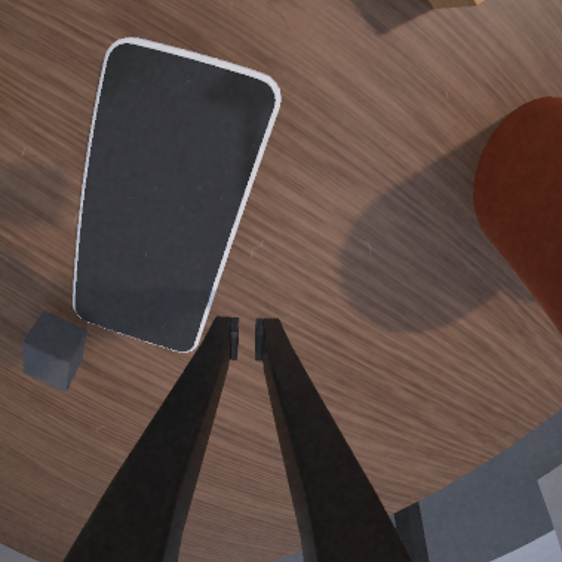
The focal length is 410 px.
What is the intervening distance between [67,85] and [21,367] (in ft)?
0.647

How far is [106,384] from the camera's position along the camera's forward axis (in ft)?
0.792

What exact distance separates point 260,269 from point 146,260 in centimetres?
5.3

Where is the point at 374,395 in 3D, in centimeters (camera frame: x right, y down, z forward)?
(5.8, 7.1, 24.1)

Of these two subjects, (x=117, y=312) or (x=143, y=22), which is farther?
(x=117, y=312)

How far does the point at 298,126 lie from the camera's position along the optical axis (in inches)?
5.91

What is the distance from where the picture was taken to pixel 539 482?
206.4cm

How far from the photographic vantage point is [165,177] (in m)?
0.154

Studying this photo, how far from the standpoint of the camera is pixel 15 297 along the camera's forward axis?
0.663 ft

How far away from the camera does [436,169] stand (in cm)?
15.9

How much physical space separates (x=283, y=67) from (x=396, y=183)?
0.067 meters

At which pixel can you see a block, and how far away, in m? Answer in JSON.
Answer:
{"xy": [54, 350], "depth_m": 0.191}

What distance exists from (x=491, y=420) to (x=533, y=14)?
26.3cm

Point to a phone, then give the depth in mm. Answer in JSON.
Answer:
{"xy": [165, 187], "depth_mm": 156}

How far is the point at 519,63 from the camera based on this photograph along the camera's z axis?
13.1cm

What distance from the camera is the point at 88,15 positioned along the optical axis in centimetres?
12.1

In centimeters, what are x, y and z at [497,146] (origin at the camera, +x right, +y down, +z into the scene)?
(9.0, -5.3, 14.4)
